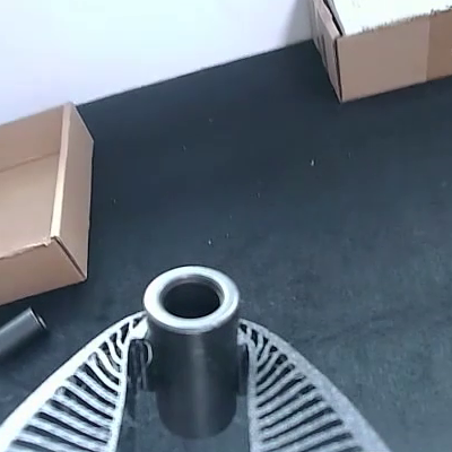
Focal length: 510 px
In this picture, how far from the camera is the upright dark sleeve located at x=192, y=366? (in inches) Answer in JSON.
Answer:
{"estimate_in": 4.2}
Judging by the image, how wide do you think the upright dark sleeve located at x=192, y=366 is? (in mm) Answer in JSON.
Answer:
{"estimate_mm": 19}
